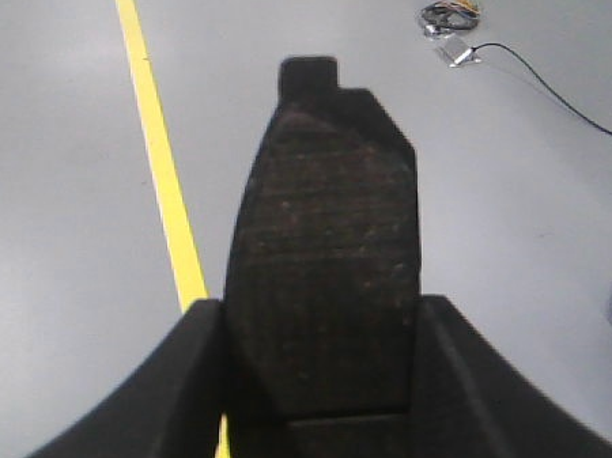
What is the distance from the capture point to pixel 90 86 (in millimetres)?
1834

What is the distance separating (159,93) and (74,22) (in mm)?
463

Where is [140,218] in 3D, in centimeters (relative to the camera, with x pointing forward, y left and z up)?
(151.4, 37.0, 2.5)

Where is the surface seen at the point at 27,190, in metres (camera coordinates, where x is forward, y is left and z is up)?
(1.550, 0.634, 0.088)

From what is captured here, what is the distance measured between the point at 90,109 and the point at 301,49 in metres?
0.658

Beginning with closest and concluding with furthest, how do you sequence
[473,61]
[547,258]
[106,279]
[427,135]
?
[106,279] → [547,258] → [427,135] → [473,61]

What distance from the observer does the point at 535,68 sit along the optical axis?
2054 millimetres

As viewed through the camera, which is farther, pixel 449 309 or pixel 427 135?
pixel 427 135

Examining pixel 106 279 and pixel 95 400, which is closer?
pixel 95 400

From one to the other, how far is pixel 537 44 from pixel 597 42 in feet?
0.701

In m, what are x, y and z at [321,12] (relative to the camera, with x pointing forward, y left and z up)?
(2.202, -0.051, 0.725)

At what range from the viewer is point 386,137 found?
12.2cm

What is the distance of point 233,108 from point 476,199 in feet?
2.270

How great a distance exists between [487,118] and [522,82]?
242mm

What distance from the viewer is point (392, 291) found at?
117mm

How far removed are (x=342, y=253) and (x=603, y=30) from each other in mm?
2446

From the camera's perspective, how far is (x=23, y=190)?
1.549 m

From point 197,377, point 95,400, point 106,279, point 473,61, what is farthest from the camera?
point 473,61

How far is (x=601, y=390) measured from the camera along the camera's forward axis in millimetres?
1290

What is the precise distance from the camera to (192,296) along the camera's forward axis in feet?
4.513

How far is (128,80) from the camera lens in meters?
1.866

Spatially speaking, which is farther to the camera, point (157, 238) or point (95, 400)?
point (157, 238)

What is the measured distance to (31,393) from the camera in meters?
1.214
